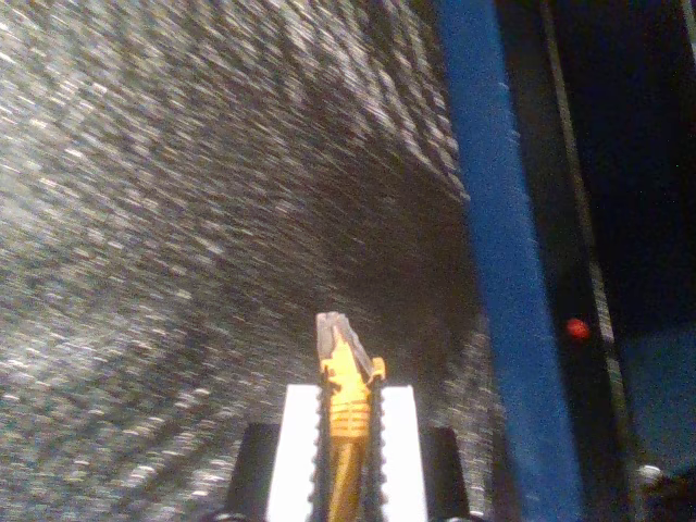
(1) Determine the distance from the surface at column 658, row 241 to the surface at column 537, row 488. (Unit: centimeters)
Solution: about 18.7 centimeters
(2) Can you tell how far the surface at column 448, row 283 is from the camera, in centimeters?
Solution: about 35.7 centimeters
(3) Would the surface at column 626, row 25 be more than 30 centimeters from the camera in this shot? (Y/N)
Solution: Y
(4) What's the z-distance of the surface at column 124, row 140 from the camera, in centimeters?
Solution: about 28.8 centimeters
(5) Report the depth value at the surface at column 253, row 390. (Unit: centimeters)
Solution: about 29.9 centimeters
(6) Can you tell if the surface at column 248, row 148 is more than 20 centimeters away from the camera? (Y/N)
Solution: Y
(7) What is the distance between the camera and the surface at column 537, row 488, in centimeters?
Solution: about 36.9 centimeters
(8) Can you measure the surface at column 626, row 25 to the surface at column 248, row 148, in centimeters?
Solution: about 28.3 centimeters
